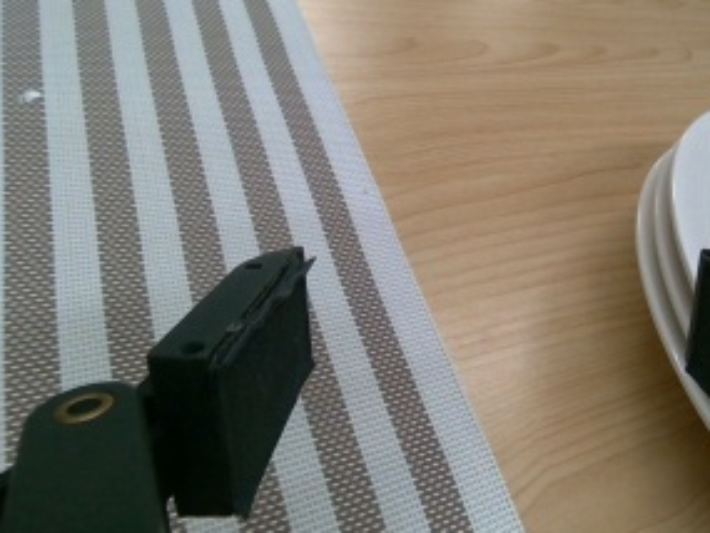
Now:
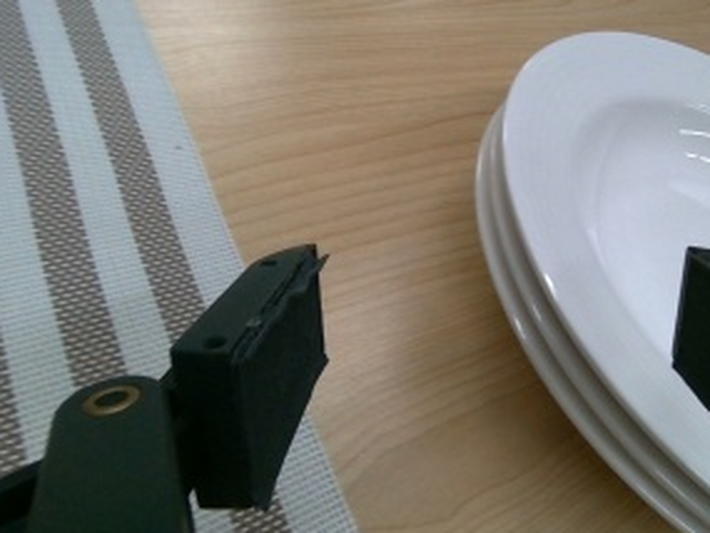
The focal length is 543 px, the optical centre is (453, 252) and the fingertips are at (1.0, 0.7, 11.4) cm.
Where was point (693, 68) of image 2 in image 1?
out of view
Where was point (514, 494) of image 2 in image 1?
[670, 532]
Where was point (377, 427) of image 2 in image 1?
[544, 459]
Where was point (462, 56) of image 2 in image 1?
[596, 111]
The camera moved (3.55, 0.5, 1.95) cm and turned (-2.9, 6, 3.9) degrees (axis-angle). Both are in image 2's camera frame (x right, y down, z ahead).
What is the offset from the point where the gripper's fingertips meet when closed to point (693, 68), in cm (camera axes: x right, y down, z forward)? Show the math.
In image 1: out of view, so can't triangulate
Estimated depth ≈ 23.5 cm
Right of the camera = (x - centre x) × depth / focal length = (693 - 453) × 23.5 / 543 = 10.4 cm
Down from the camera = (y - centre y) × depth / focal length = (68 - 252) × 23.5 / 543 = -8.0 cm
Offset = (right, down, depth) - fingertips = (10.4, -8.0, 23.5) - (1.0, 0.7, 11.4) = (9.4, -8.7, 12.1) cm
Between the fingers? no
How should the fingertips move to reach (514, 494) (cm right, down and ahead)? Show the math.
In image 1: (670, 532)
Lens distortion: small
Corrected for the turn = (670, 532) rotated by (2.9, -6, -3.9) degrees = (619, 476)
Parallax in x = 619 - 514 = 105 px
Pixels from centre = 619 - 453 = 166 px
Depth = (focal length × move right - pixels from centre × move ahead) / parallax = (543 × 3.55 - 166 × 1.95) / 105 = (1927.65 - 323.7) / 105 = 1603.95 / 105 = 15.3 cm
Right of the camera = (x - centre x) × depth / focal length = (514 - 453) × 15.3 / 543 = 1.7 cm
Down from the camera = (y - centre y) × depth / focal length = (494 - 252) × 15.3 / 543 = 6.8 cm
Offset = (right, down, depth) - fingertips = (1.7, 6.8, 15.3) - (1.0, 0.7, 11.4) = (0.7, 6.1, 3.9) cm
Between the fingers? no
